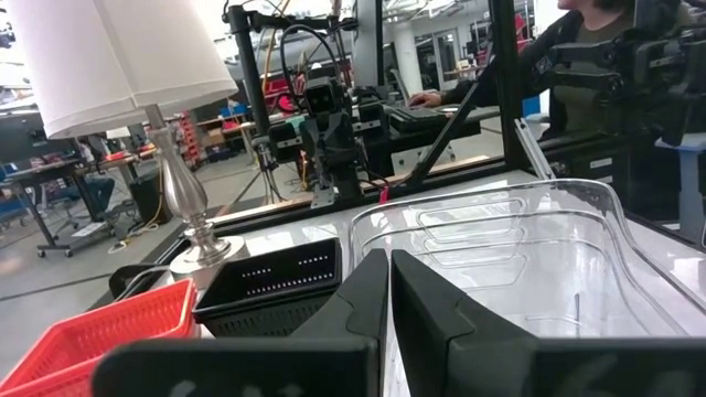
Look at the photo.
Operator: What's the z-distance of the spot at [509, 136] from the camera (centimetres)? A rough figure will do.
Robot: It's roughly 69 centimetres from the lens.
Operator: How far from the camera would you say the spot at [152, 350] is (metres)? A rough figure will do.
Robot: I'd estimate 0.03 metres.
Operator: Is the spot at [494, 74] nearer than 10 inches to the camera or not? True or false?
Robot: False.
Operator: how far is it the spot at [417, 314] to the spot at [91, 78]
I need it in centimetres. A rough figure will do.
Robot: It's about 46 centimetres.
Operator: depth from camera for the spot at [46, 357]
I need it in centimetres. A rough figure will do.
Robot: The depth is 36 centimetres.
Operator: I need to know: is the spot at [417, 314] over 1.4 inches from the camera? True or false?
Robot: True.
